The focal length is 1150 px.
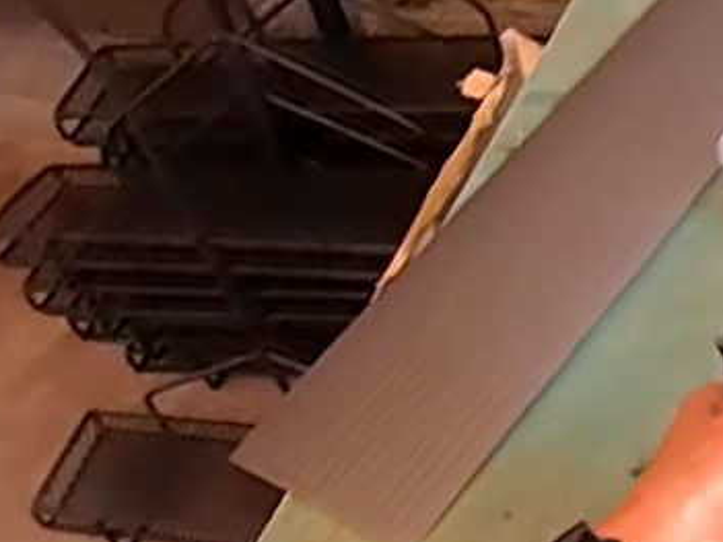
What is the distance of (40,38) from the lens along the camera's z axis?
184.6cm

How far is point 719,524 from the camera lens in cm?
41.0

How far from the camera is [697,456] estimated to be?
0.42 metres

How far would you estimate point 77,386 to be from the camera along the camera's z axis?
163.6cm

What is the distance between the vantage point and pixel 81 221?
1.42 meters

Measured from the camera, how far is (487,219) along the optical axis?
2.487 ft
